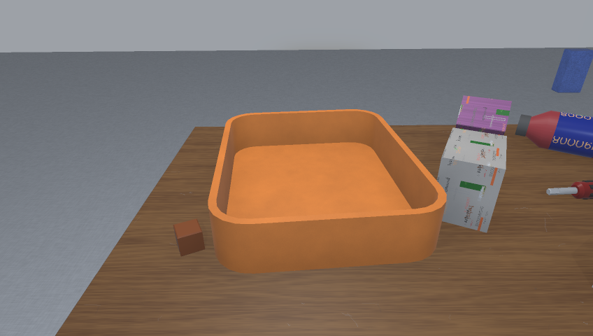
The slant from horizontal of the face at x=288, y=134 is 90 degrees.
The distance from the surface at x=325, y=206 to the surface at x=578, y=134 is 354 millimetres.
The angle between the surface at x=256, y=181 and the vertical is 90 degrees.
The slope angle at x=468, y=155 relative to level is 0 degrees.
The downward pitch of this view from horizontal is 28 degrees.
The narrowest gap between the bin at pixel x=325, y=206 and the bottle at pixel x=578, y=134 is 199 millimetres.
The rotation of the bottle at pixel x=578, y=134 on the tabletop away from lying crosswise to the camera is 34 degrees.
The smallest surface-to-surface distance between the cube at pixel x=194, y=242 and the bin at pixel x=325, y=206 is 9 millimetres.
